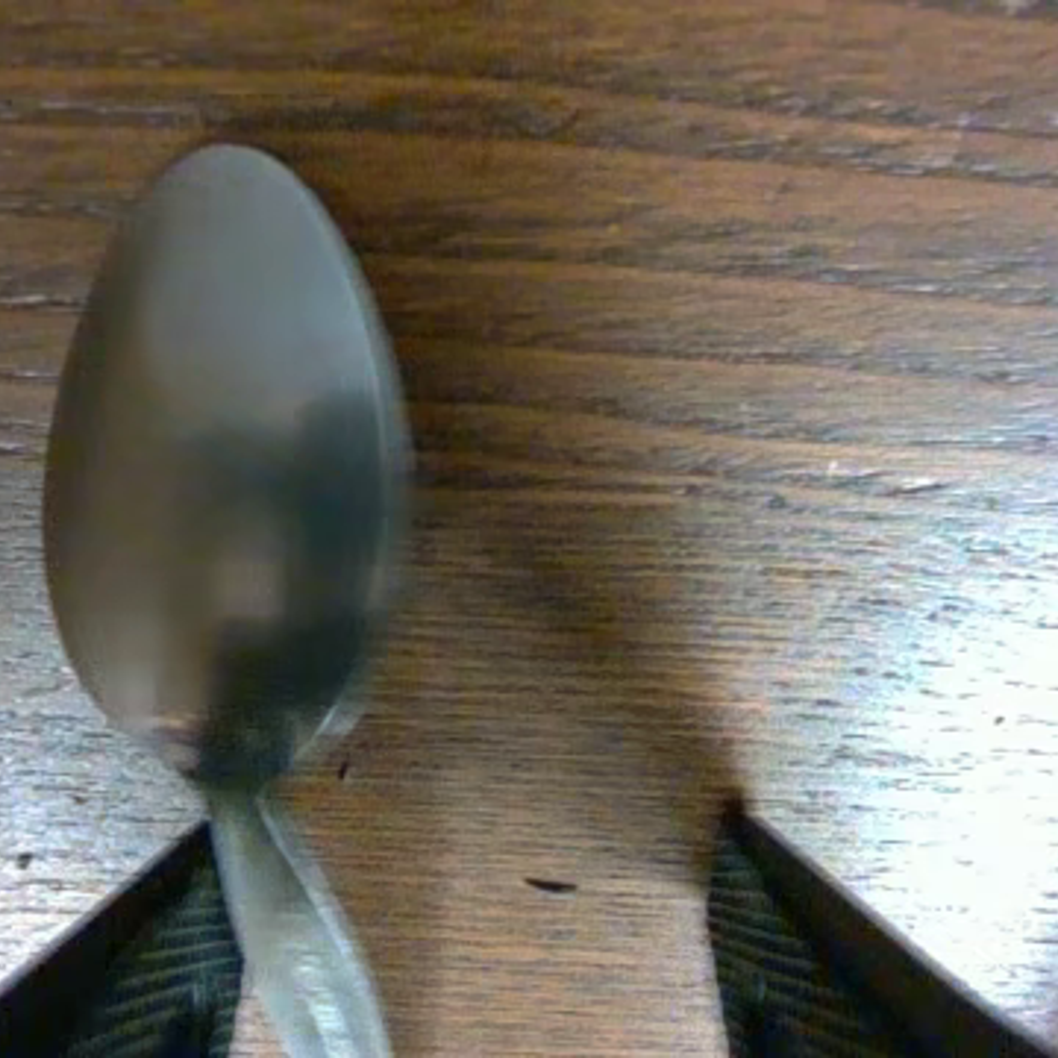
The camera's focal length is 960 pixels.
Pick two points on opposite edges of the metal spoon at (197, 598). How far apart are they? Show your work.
Physical span ≈ 2.8 cm
Edges: (50, 594), (385, 604)
Span in the image = √((385 - 50)² + (604 - 594)²) = 335 px
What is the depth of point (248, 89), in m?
0.065
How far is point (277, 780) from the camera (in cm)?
9.1
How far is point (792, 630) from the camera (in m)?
0.084
